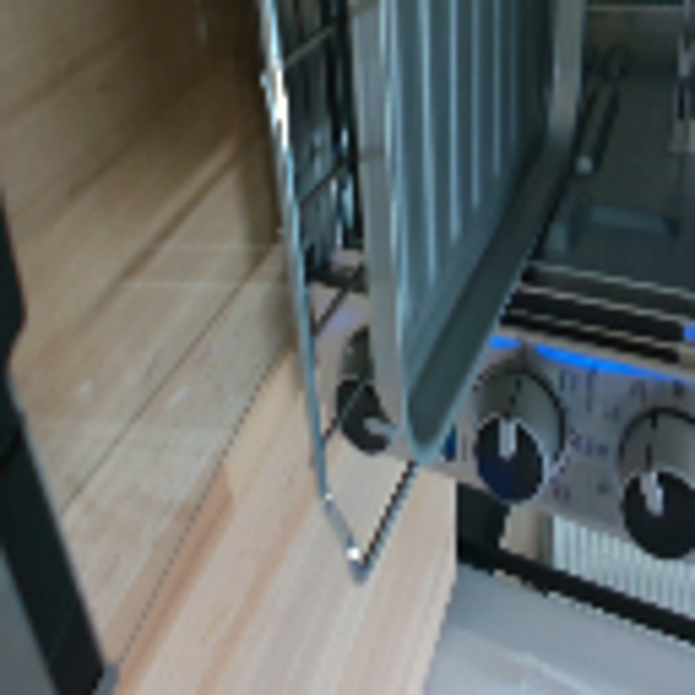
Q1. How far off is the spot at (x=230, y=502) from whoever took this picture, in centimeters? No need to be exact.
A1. 31 centimeters, roughly.

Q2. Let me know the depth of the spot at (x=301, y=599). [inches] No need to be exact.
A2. I'd say 15 inches.

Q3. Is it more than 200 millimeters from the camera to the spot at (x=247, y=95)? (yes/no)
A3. yes

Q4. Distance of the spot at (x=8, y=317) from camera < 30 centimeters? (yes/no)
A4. yes

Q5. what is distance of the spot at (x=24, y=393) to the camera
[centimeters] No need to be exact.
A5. The camera is 19 centimeters from the spot at (x=24, y=393).

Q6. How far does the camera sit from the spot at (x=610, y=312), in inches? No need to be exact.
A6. Somewhere near 11 inches.

